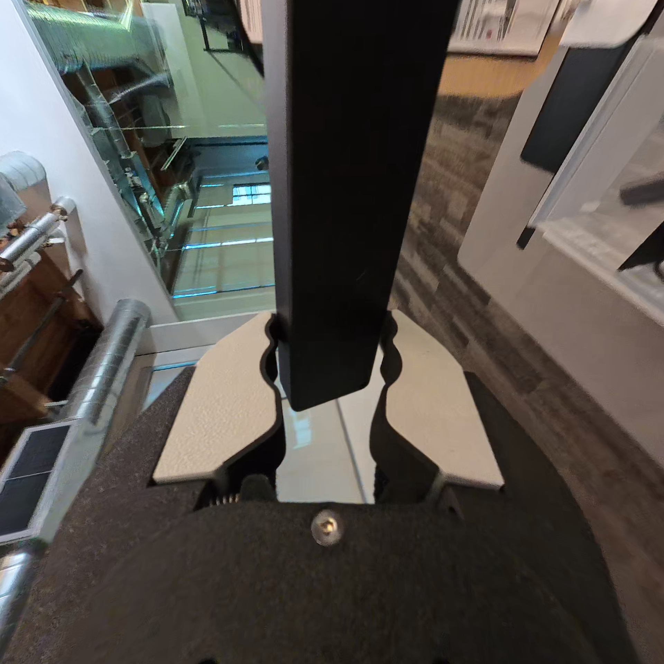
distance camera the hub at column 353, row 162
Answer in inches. 3.1 in.
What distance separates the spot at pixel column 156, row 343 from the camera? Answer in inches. 129.7 in.
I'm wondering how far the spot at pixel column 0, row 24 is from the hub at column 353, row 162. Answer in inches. 117.0 in.
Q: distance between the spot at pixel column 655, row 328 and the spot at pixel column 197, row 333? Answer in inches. 141.4 in.
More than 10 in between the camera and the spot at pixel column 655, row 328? Yes.
